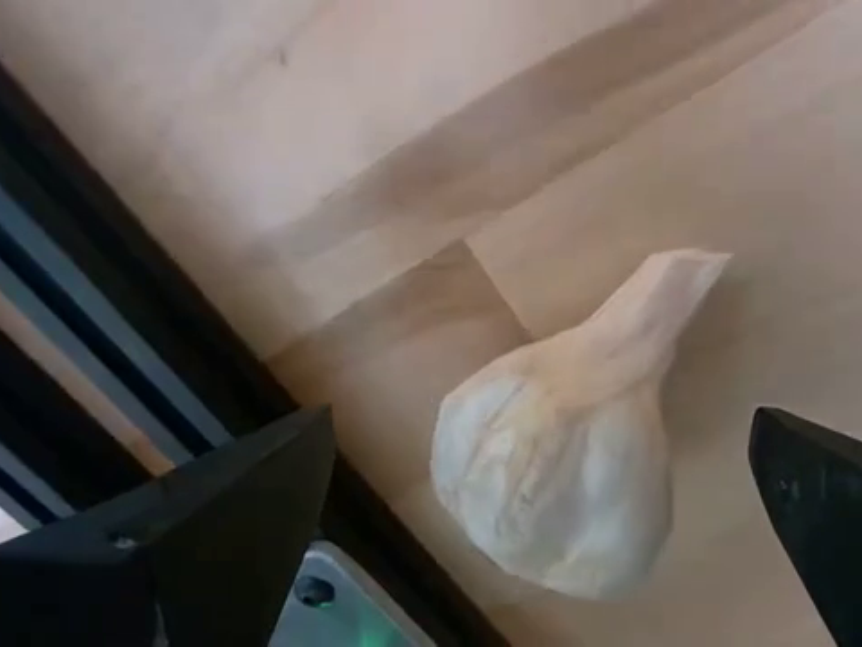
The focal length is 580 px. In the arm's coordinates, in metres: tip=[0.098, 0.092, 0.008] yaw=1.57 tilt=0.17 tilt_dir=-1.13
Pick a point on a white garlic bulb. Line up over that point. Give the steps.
White garlic bulb: pixel (562, 459)
Going straight down, the gripper lands at: (549, 431)
Gap right in the image ≈ 0.003 m
Gap up in the image ≈ 0.005 m, ignoring height (the point only appears below the landing spot because of the viewpoint)
Image right, in the arm's axes = (cos(yaw), sin(yaw)) = (cos(1.57), sin(1.57)) = (0.001, 1.000)
Image up, in the arm's axes = (-sin(yaw), cos(yaw)) = (-1.000, 0.001)
Move = gap right × image right + gap up × image up = 0.003 × (0.001, 1.000) + 0.005 × (-1.000, 0.001) = (-0.005, 0.003) m
Target = tip + move = (0.098, 0.092) + (-0.005, 0.003) = (0.093, 0.095) m
Distance to move = √((-0.005)² + 0.003²) = 0.006 m
Lined up to begin with (within 0.02 m)? 0.006 < 0.02, so yes
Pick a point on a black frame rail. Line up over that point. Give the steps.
Black frame rail: pixel (76, 306)
Going straight down, the gripper lands at: (549, 431)
Gap right in the image ≈ -0.102 m
Gap up in the image ≈ 0.017 m
Image right, in the arm's axes = (cos(yaw), sin(yaw)) = (cos(1.57), sin(1.57)) = (0.001, 1.000)
Image up, in the arm's axes = (-sin(yaw), cos(yaw)) = (-1.000, 0.001)
Move = gap right × image right + gap up × image up = -0.102 × (0.001, 1.000) + 0.017 × (-1.000, 0.001) = (-0.017, -0.102) m
Target = tip + move = (0.098, 0.092) + (-0.017, -0.102) = (0.081, -0.010) m
Distance to move = √((-0.017)² + (-0.102)²) = 0.103 m
Lined up to begin with (within 0.02 m)? 0.103 ≥ 0.02, so no
